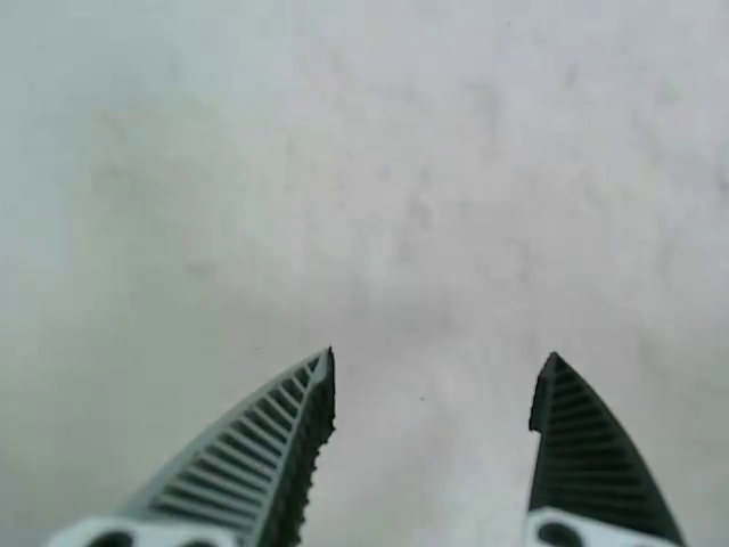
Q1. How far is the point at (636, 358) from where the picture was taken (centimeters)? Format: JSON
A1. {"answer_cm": 14.9}

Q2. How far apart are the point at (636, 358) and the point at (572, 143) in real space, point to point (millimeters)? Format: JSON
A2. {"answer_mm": 67}

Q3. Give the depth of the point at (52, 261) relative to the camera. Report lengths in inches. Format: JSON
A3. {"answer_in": 7.4}

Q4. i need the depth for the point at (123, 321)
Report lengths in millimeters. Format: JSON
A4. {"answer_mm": 181}

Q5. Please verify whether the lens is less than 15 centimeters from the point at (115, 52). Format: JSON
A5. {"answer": false}

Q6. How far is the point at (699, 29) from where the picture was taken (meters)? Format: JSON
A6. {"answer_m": 0.154}

